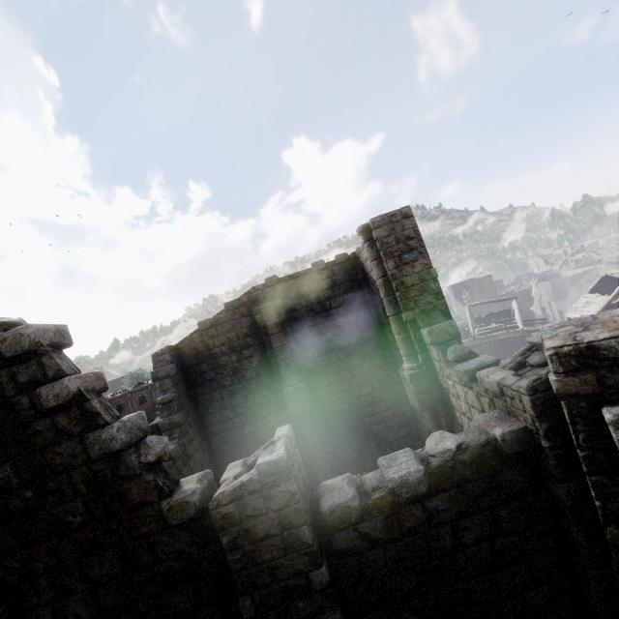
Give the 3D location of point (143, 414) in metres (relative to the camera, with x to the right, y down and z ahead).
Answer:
(-3.01, 1.90, 5.62)

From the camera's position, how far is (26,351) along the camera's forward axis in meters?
4.93

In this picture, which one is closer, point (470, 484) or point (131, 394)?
point (470, 484)

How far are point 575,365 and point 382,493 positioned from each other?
3.32 meters

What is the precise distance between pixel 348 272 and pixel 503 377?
9724 millimetres

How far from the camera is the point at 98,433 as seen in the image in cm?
492

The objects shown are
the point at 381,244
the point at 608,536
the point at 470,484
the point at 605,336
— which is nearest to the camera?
the point at 605,336

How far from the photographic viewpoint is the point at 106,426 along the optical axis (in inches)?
196

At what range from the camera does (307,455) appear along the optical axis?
14.0 meters

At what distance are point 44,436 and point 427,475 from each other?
20.1ft

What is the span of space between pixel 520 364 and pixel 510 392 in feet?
3.09

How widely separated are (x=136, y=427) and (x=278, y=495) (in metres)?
2.70

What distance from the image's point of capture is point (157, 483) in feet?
16.3

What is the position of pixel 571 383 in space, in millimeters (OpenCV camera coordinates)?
(3261, 922, 3857)

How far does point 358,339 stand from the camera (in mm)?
14328

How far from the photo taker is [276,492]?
180 inches

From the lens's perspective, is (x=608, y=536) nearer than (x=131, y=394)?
Yes

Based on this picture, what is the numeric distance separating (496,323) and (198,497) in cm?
4112

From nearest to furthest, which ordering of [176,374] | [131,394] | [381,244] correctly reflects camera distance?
[381,244]
[176,374]
[131,394]

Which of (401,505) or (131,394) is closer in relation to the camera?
(401,505)

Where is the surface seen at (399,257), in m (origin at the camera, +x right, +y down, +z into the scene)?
(2.73, -1.56, 9.34)

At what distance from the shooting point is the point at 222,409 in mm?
14320

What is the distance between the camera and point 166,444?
209 inches
